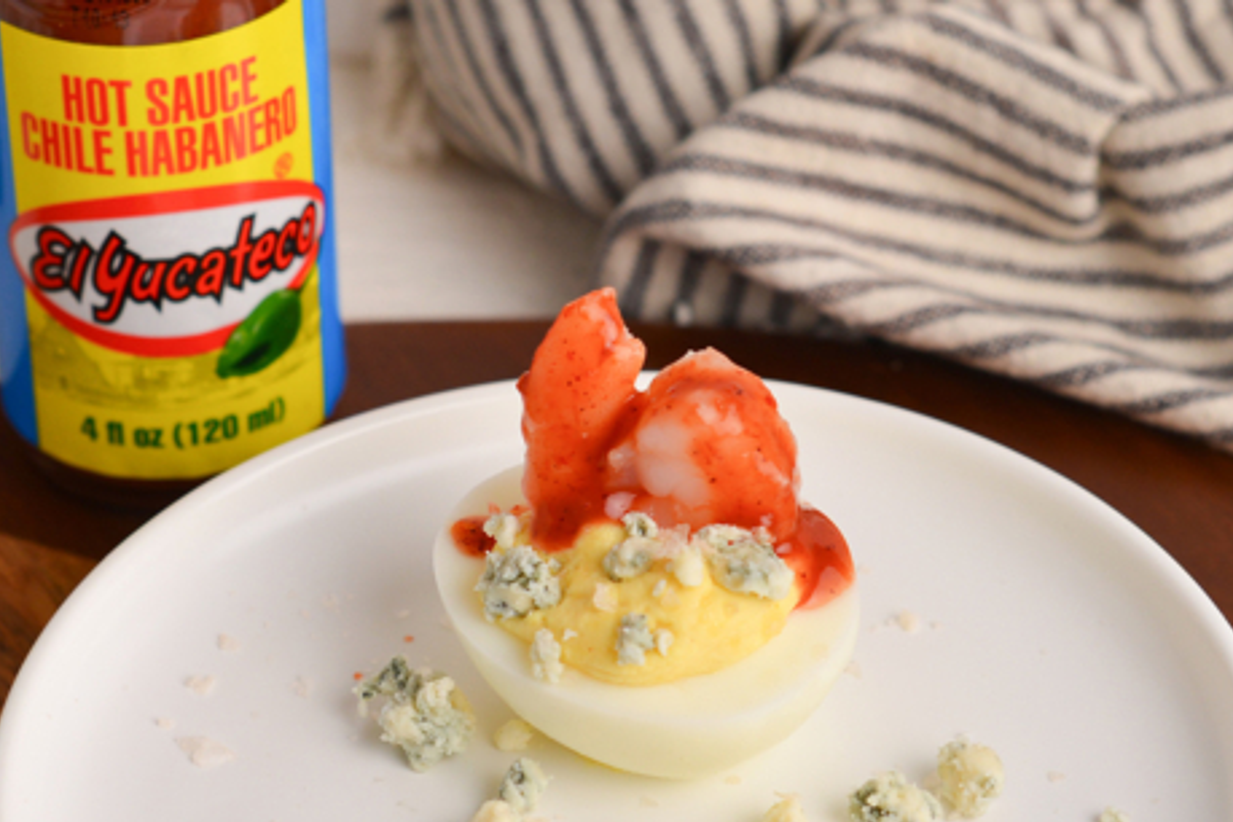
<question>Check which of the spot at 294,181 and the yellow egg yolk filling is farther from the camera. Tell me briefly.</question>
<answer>The spot at 294,181 is the more distant one.</answer>
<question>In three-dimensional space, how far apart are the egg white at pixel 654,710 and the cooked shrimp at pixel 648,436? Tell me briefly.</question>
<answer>My estimate is 33 millimeters.</answer>
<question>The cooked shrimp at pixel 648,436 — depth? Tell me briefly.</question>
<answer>It's roughly 303 millimeters from the lens.</answer>
